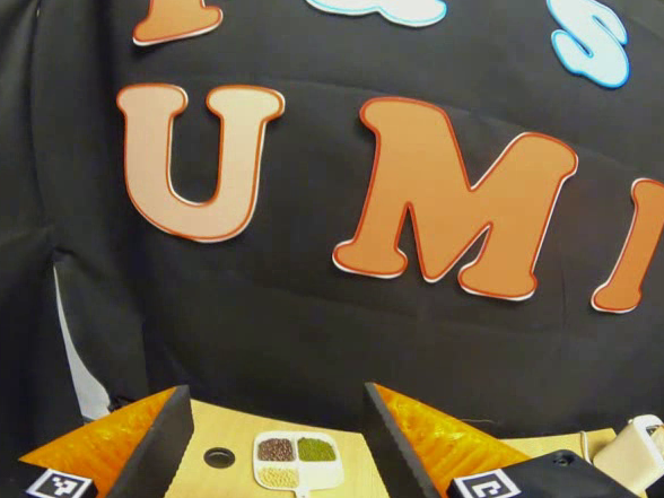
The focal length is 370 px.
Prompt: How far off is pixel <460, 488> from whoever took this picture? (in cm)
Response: About 6.9 cm

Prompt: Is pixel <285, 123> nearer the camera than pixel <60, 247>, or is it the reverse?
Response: Pixel <285, 123>

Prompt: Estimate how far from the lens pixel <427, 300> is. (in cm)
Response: About 58.9 cm

